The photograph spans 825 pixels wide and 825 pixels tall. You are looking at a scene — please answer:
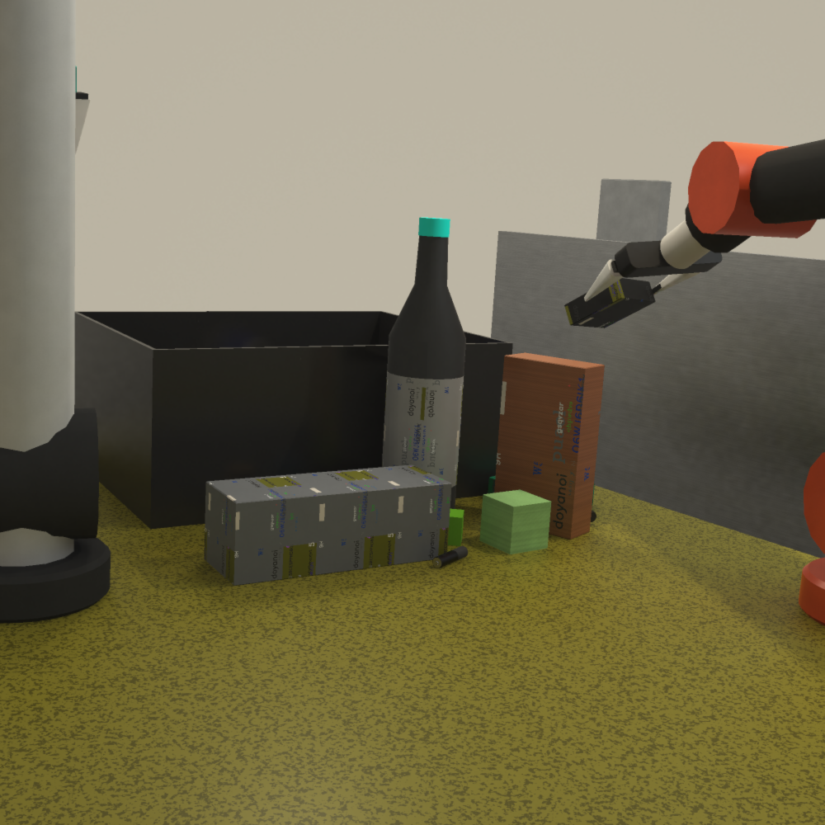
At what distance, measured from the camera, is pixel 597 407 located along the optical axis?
109.9 cm

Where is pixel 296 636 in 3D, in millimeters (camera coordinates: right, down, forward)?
(-85, 164, 824)

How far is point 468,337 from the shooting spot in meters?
1.293

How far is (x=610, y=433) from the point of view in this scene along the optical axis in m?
1.638

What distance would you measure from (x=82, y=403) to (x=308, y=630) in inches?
21.21

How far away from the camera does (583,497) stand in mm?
1106

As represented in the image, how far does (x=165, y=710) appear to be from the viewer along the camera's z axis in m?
0.697

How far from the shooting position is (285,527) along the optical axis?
36.69 inches

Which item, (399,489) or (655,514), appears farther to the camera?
(655,514)

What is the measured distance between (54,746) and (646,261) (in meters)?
0.819

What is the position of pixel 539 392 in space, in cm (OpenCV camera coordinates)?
(12.4, -2.0, 110.1)

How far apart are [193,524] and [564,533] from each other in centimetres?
36.0

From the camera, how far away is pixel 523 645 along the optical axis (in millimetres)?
832

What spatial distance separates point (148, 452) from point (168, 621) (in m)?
0.251

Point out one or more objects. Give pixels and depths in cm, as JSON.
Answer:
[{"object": "block", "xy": [515, 521], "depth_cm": 103.9}, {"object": "battery", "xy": [450, 557], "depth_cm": 100.0}]

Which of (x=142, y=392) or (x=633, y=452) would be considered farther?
(x=633, y=452)

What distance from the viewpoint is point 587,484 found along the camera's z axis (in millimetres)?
1109

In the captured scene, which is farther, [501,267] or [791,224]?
[501,267]
